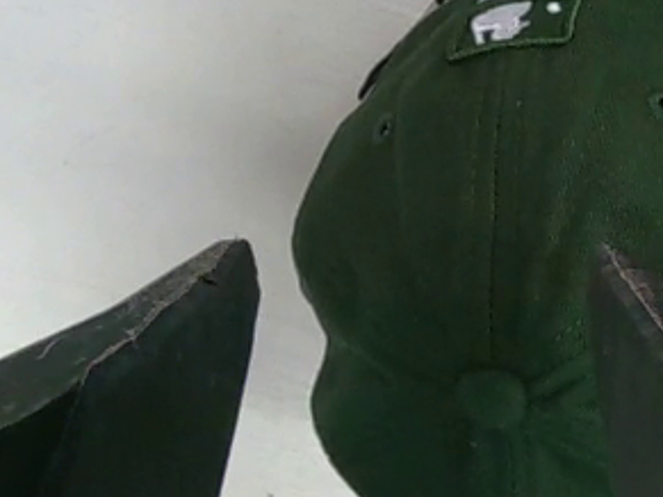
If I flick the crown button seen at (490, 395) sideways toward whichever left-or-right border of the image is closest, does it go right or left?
Right.
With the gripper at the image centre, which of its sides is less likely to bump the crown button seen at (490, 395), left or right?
Left.
